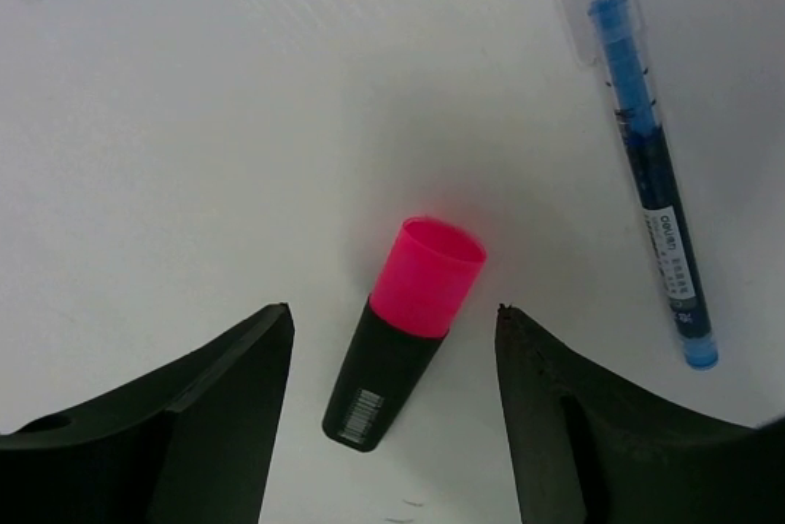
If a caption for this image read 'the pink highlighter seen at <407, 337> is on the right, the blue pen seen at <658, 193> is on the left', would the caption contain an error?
yes

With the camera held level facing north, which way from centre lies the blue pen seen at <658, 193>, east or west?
east

